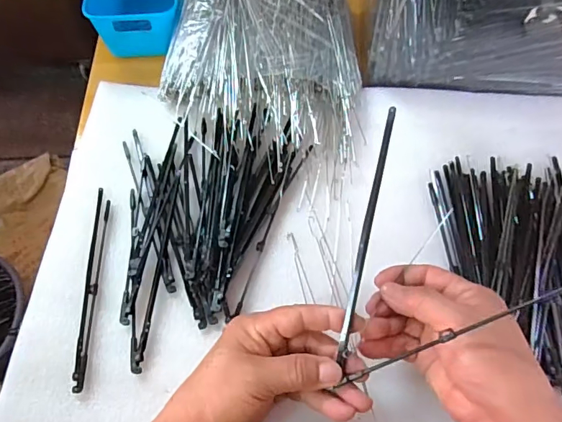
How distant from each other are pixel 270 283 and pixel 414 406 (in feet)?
0.48

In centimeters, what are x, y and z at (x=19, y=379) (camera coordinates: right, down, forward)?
(-20.7, 13.4, 33.2)

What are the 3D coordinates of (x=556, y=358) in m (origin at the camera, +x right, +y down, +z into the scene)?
(0.203, 0.111, 0.363)

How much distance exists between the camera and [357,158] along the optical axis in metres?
0.47

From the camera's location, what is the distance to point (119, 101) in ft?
1.62

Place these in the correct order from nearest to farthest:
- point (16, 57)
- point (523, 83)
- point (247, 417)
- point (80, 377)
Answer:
point (247, 417)
point (80, 377)
point (523, 83)
point (16, 57)

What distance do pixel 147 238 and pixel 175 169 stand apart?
3.23 inches

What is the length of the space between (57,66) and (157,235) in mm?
1039

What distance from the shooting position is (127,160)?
1.479ft

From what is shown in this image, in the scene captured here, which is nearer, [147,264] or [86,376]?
[86,376]

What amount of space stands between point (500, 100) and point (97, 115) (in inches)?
17.16

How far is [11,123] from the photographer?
45.63 inches

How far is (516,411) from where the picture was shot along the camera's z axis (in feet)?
0.87

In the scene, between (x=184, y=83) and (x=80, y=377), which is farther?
(x=184, y=83)

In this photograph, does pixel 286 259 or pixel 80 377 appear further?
pixel 286 259

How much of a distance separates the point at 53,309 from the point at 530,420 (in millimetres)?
343

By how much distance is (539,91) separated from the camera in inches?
20.97

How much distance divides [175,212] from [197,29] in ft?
0.67

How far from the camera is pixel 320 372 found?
29.8 cm

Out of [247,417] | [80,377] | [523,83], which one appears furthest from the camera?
[523,83]

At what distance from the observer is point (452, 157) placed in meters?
0.47

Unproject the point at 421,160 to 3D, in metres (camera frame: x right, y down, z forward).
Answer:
(0.135, -0.049, 0.473)

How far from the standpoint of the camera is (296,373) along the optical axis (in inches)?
11.53
